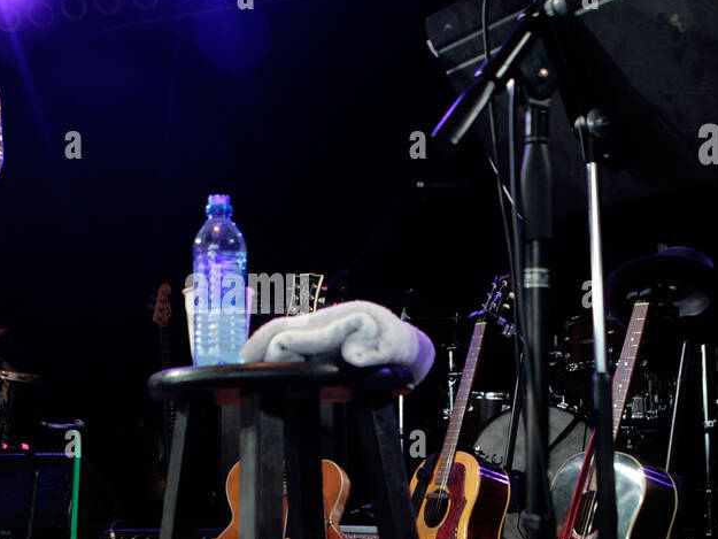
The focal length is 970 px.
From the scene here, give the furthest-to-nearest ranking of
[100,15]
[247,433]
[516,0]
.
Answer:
[100,15]
[516,0]
[247,433]

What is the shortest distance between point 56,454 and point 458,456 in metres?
2.77

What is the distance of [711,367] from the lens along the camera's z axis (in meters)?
6.31

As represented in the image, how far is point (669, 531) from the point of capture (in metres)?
3.12

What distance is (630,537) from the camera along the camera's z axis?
2973mm

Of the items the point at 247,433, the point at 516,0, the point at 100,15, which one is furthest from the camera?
the point at 100,15

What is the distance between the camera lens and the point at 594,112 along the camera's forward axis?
185 centimetres

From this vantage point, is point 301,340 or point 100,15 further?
point 100,15

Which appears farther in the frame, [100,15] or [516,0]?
[100,15]

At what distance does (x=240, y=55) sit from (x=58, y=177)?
6.31ft

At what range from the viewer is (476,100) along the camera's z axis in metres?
1.83

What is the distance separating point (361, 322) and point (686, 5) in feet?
2.56

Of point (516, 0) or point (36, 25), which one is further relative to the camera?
point (36, 25)

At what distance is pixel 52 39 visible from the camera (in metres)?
7.50

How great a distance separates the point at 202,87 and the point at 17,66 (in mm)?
1449

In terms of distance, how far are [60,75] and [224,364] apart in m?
6.74

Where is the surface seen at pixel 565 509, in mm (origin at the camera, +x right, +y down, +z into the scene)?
(754, 887, 3623)

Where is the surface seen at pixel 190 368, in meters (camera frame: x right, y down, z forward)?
(-0.28, 0.16, 1.58)

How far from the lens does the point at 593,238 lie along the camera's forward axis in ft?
6.11

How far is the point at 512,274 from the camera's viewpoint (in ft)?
6.11

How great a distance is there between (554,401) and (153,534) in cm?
199

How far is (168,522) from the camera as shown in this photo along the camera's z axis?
1.68m

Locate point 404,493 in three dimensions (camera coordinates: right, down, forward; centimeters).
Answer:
(8, 40, 170)
